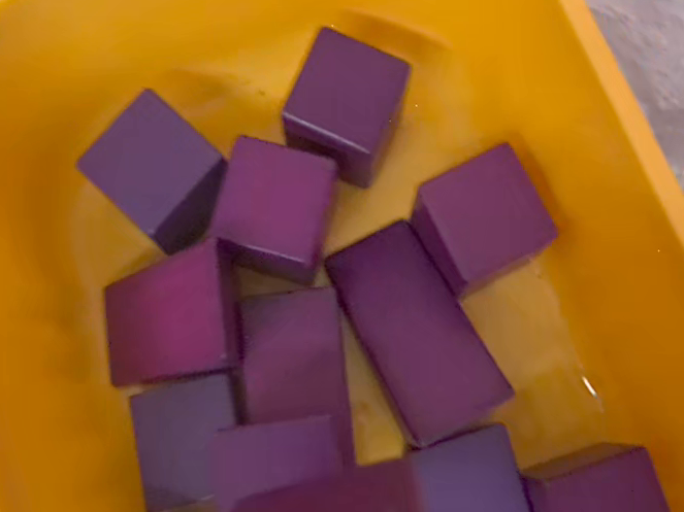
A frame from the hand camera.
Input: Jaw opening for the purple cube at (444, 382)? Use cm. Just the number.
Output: 2.9
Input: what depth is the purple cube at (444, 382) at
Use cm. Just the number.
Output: 18.7
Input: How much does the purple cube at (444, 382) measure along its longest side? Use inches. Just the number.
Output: 2.4
